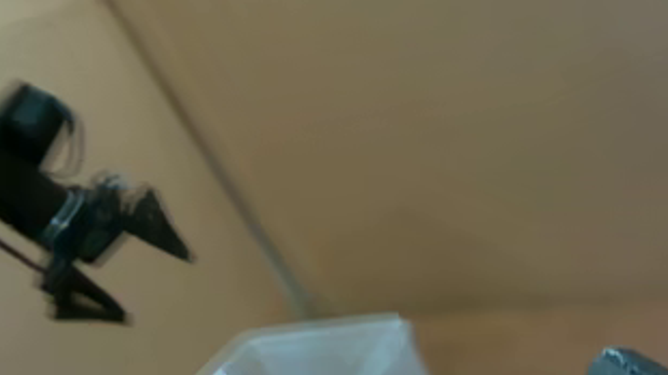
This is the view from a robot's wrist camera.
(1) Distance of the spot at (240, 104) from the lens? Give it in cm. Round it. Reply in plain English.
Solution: The camera is separated from the spot at (240, 104) by 100 cm.
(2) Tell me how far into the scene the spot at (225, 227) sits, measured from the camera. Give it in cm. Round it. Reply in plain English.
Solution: From the lens, the spot at (225, 227) is about 118 cm away.
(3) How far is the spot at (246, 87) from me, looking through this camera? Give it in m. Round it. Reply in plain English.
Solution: The spot at (246, 87) appears at a camera distance of 0.97 m.
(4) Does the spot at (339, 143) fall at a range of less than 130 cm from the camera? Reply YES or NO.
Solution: YES
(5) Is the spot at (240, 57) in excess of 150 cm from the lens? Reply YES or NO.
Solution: NO
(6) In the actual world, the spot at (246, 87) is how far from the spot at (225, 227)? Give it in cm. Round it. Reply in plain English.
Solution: The spot at (225, 227) lies at a distance from the spot at (246, 87) of about 30 cm.
